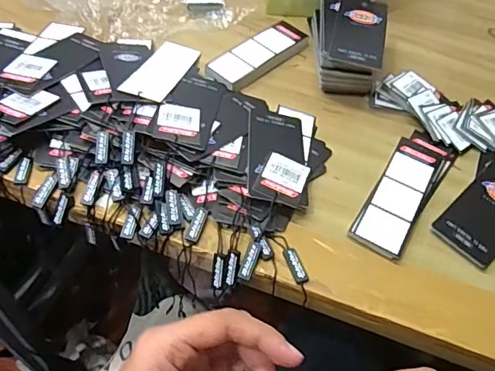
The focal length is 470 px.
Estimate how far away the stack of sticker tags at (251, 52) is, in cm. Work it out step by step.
Edges: (216, 80), (300, 30)
True span: about 10.1 cm
Apparent span = sqrt((300 - 216)^2 + (80 - 30)^2) = 98 px
Depth = focal length * true span / apparent span = 470 * 10.1 / 98 = 48.4 cm
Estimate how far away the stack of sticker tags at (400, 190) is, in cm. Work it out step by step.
Edges: (428, 150), (372, 249)
True span: about 9.5 cm
Apparent span = sqrt((428 - 372)^2 + (249 - 150)^2) = 114 px
Depth = focal length * true span / apparent span = 470 * 9.5 / 114 = 39.2 cm
